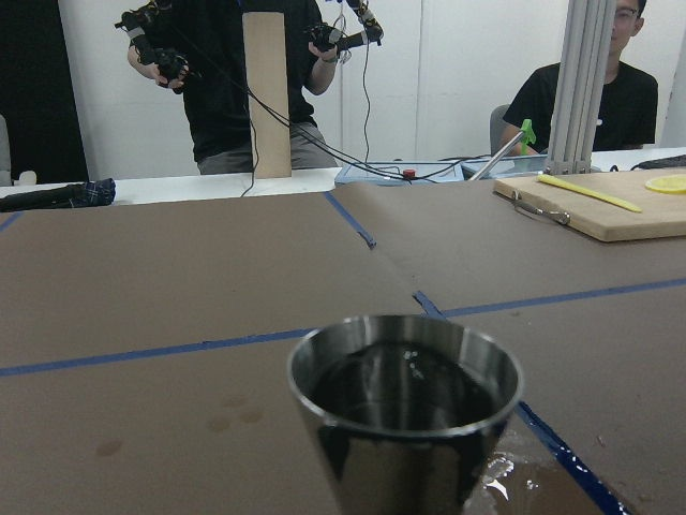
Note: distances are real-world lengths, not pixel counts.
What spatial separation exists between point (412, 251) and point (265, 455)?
298 millimetres

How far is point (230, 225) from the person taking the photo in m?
0.59

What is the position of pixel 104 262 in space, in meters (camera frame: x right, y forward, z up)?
(-0.232, 0.483, -0.002)

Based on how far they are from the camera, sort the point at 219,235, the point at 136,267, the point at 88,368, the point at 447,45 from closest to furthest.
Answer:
1. the point at 88,368
2. the point at 136,267
3. the point at 219,235
4. the point at 447,45

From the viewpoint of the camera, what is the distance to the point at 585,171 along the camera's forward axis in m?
0.79

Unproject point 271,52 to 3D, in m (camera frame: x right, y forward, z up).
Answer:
(-0.174, 1.208, 0.505)

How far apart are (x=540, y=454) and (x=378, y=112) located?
257.1cm

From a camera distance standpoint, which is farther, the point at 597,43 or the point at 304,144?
the point at 304,144

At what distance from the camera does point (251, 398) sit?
283 millimetres

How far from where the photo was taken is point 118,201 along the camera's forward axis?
111.5cm

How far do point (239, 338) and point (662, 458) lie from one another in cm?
25.3

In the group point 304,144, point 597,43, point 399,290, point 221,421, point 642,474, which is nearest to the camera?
point 642,474

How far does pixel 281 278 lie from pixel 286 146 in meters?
0.91

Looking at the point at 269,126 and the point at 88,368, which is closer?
the point at 88,368

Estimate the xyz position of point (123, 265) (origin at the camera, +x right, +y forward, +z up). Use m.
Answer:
(-0.209, 0.473, -0.005)

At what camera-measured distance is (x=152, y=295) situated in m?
0.41

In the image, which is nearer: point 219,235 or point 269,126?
point 219,235

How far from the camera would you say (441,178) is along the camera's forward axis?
1.14 metres

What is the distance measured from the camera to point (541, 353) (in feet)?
1.06

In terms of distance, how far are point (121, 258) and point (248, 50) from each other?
86.1cm

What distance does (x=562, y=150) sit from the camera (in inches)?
30.30

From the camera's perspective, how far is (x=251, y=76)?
1.22 metres

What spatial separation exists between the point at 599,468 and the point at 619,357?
10.8cm
